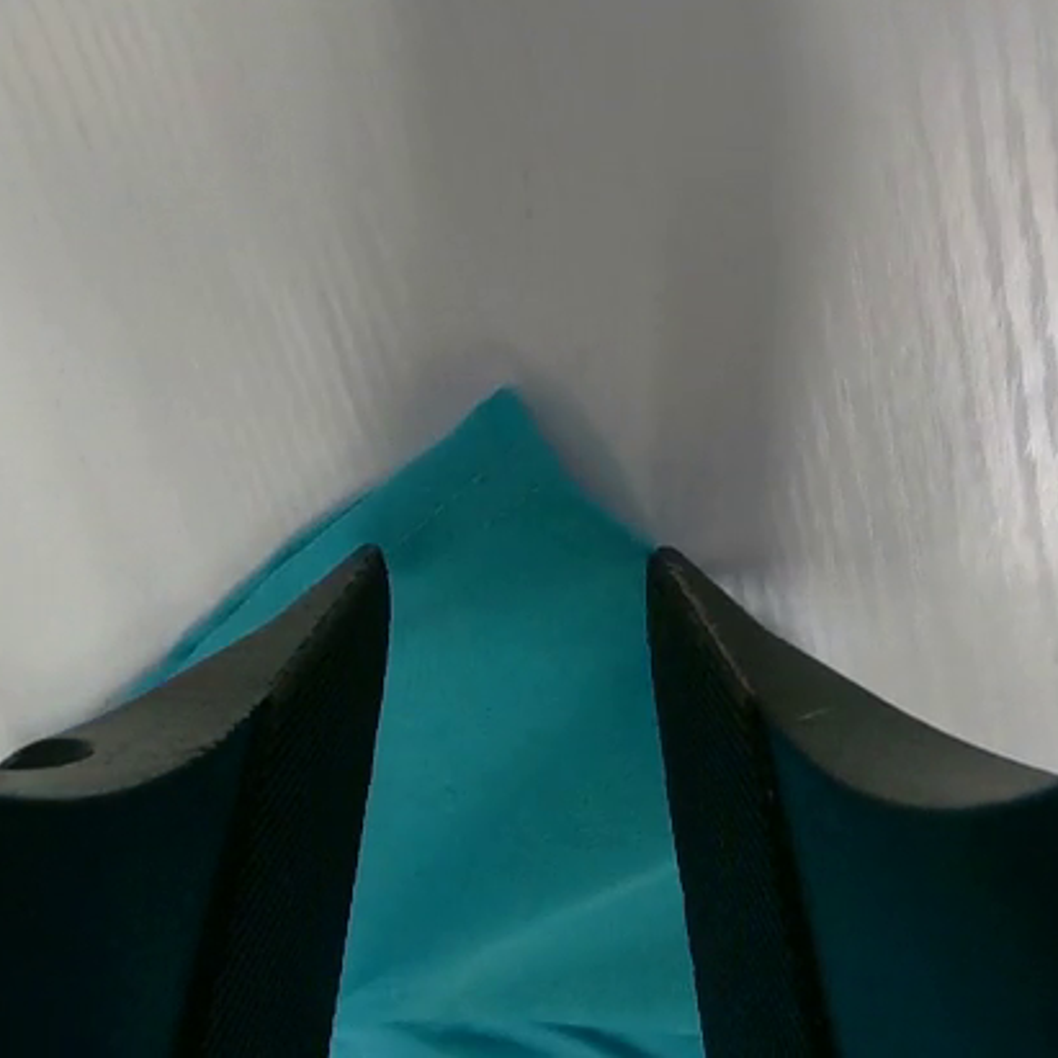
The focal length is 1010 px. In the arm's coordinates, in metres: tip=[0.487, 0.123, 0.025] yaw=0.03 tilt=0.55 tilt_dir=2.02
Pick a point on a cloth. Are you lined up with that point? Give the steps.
Cloth: at (513, 904)
Where the gripper would land: (526, 531)
Gap right in the image ≈ -0.002 m
Gap up in the image ≈ -0.075 m
Image right, in the arm's axes = (cos(yaw), sin(yaw)) = (cos(0.03), sin(0.03)) = (1.000, 0.030)
Image up, in the arm's axes = (-sin(yaw), cos(yaw)) = (-0.030, 1.000)
Move = gap right * image right + gap up * image up = -0.002 * (1.000, 0.030) + (-0.075) * (-0.030, 1.000) = (0.000, -0.075) m
Goal = tip + move = (0.487, 0.123) + (0.000, -0.075) = (0.487, 0.048) m
Length of the move = sqrt(0.000^2 + (-0.075)^2) = 0.075 m
Lined up (within 0.02 m)? 0.075 >= 0.02, so no
